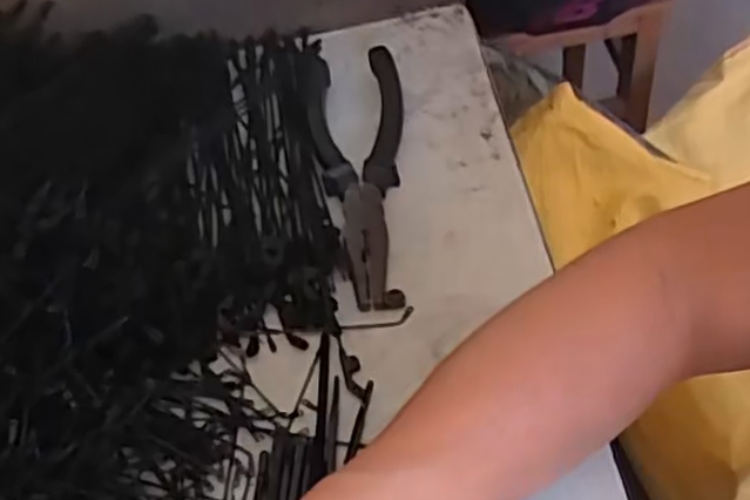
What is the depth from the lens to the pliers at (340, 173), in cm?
46.3
